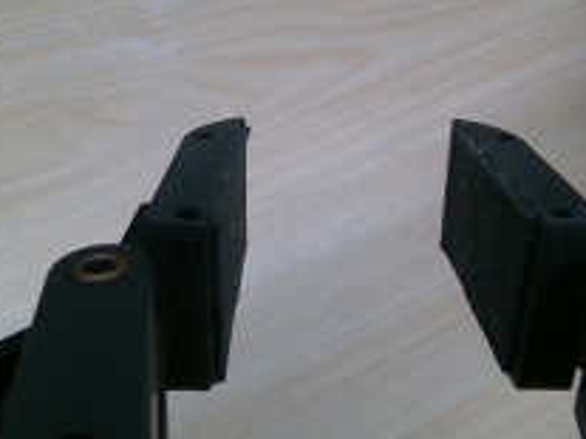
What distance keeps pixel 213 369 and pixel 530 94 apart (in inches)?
8.30

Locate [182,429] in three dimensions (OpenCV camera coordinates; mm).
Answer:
(-29, 54, 165)

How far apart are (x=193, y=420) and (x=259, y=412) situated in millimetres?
17

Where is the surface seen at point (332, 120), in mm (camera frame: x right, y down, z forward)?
(15, -38, 229)

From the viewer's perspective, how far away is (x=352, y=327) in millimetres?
186

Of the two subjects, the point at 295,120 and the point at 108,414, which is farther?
the point at 295,120

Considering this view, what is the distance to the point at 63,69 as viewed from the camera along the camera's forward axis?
0.743 ft

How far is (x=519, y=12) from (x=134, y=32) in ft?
0.579

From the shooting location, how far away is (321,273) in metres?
0.194

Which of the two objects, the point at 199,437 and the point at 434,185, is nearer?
the point at 199,437

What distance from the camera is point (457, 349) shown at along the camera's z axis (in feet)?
0.611

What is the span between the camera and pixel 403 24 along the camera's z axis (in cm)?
26.6

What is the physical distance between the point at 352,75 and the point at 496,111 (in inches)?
2.37

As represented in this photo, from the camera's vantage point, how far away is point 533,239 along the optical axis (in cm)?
8.0

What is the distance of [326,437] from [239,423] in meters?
0.024

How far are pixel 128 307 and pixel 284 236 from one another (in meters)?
0.132

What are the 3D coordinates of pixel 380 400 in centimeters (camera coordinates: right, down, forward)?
(2.5, 5.0, 17.5)

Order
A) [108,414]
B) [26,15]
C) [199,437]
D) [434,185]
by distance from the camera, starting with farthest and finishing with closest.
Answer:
[26,15] > [434,185] > [199,437] > [108,414]

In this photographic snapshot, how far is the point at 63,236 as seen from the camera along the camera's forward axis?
7.49 inches

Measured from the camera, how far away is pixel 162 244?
81 millimetres

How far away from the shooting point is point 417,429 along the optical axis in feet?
0.565

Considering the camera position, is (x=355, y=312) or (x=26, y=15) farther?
(x=26, y=15)

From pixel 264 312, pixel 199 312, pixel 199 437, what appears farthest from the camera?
pixel 264 312
